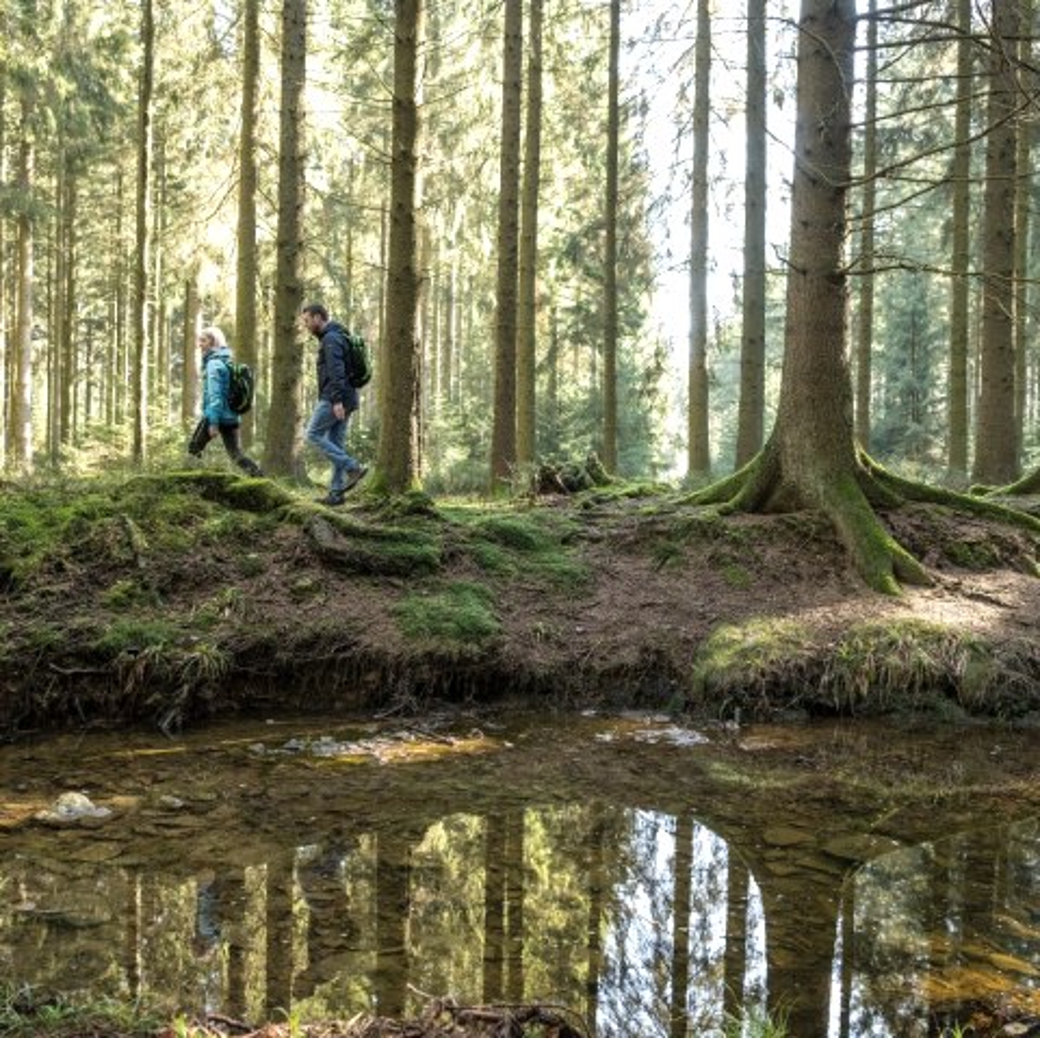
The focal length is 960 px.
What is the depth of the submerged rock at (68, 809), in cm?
500.8
